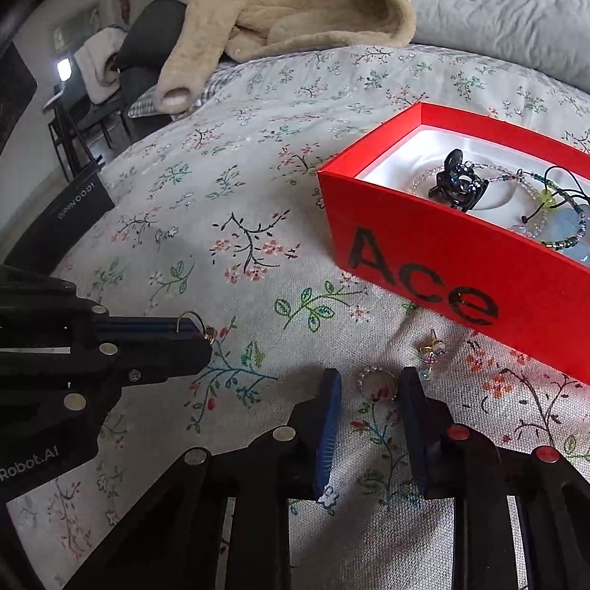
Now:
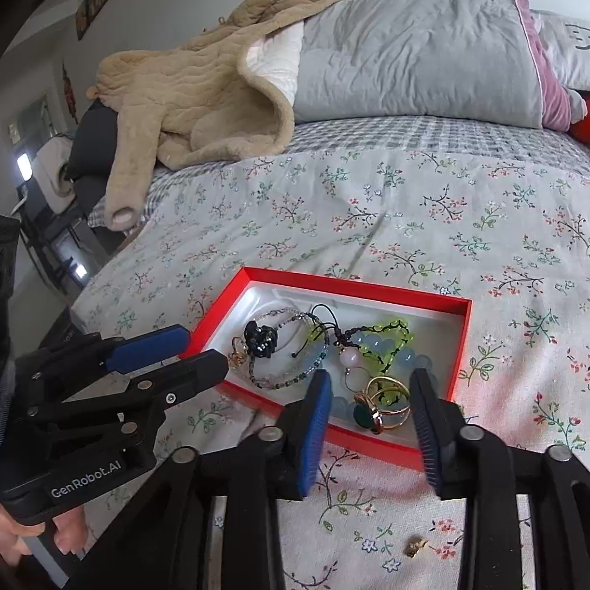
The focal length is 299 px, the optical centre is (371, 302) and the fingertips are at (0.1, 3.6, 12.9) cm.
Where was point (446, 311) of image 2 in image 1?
out of view
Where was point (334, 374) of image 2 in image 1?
out of view
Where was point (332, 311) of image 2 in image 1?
[575, 179]
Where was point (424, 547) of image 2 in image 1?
out of view
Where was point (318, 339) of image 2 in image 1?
[561, 208]
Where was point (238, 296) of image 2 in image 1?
[408, 134]
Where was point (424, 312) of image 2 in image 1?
out of view
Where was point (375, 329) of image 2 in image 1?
out of view
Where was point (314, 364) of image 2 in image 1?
[578, 230]
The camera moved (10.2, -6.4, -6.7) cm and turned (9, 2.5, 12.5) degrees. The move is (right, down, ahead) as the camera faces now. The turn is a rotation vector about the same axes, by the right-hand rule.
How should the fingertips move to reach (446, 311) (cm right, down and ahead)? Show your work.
In image 1: out of view, so can't triangulate
Depth ≈ 17.6 cm
Right of the camera = (x − centre x) × depth ÷ focal length = (446 − 371) × 17.6 ÷ 299 = 4.4 cm
Down from the camera = (y − centre y) × depth ÷ focal length = (311 − 302) × 17.6 ÷ 299 = 0.5 cm
From the fingertips = (right, down, depth) − fingertips = (4.4, 0.5, 17.6) − (0.1, 3.6, 12.9) = (4.3, -3.1, 4.7) cm
Would the fingertips close on that exact spot? no
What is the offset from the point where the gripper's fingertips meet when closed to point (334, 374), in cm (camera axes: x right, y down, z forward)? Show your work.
In image 1: out of view, so can't triangulate
Depth ≈ 16.9 cm
Right of the camera ≈ -2.2 cm
Down from the camera ≈ 4.2 cm
From the fingertips = (right, down, depth) − fingertips = (-2.2, 4.2, 16.9) − (0.1, 3.6, 12.9) = (-2.3, 0.6, 4.0) cm
Would the fingertips close on that exact spot? no
